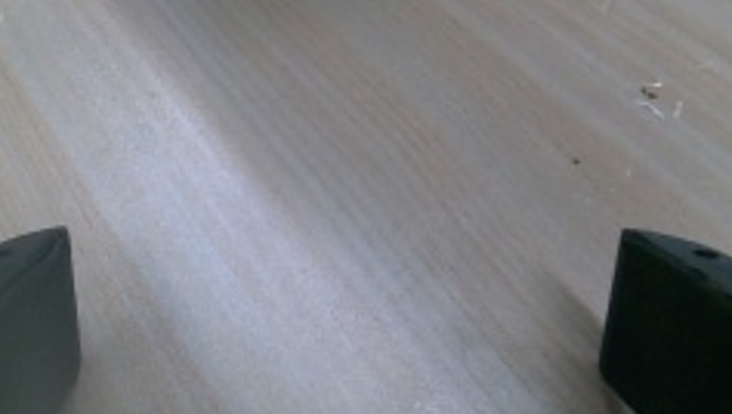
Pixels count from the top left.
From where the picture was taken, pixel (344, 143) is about 12.4 centimeters away.
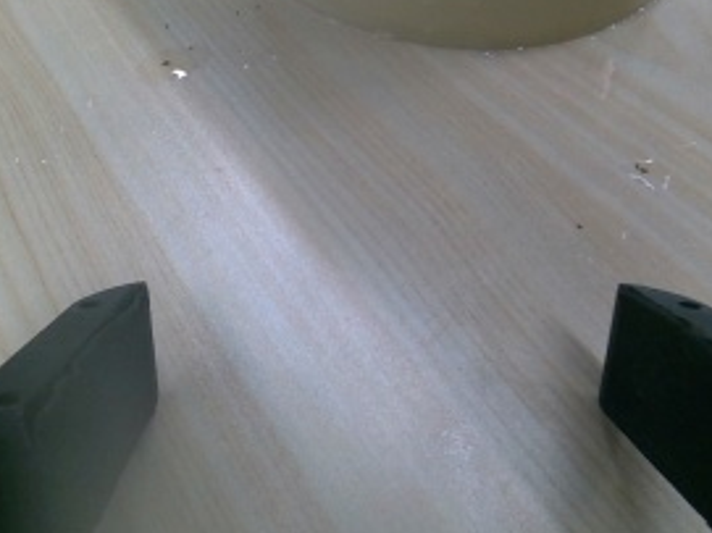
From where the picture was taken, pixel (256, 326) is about 10.9 centimeters away.
